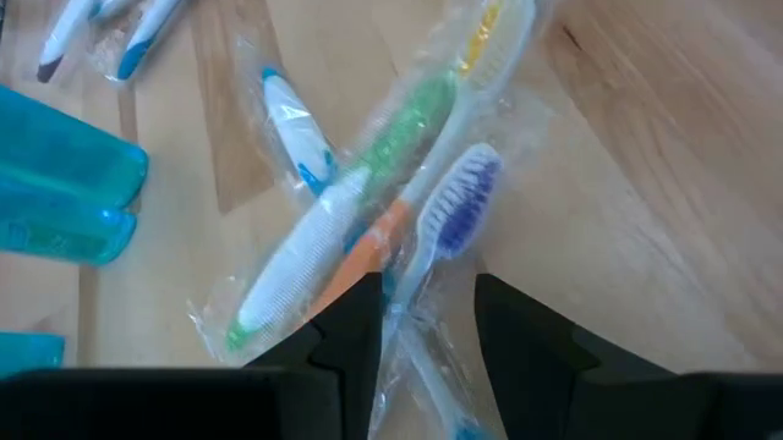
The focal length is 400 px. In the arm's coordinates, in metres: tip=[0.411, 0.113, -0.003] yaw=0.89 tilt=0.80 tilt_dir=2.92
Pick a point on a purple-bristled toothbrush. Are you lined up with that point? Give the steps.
Purple-bristled toothbrush: at (455, 213)
Going straight down, the gripper lands at: (438, 292)
Error right in the picture ≈ 0.009 m
Error up in the picture ≈ 0.021 m
Picture right, in the arm's axes = (cos(yaw), sin(yaw)) = (cos(0.89), sin(0.89)) = (0.629, 0.777)
Picture up, in the arm's axes = (-sin(yaw), cos(yaw)) = (-0.777, 0.629)
Move = error right × picture right + error up × picture up = 0.009 × (0.629, 0.777) + 0.021 × (-0.777, 0.629) = (-0.011, 0.020) m
New position = tip + move = (0.411, 0.113) + (-0.011, 0.020) = (0.400, 0.133) m
Distance to move = √((-0.011)² + 0.020²) = 0.023 m
Lined up (within 0.02 m)? 0.023 ≥ 0.02, so no
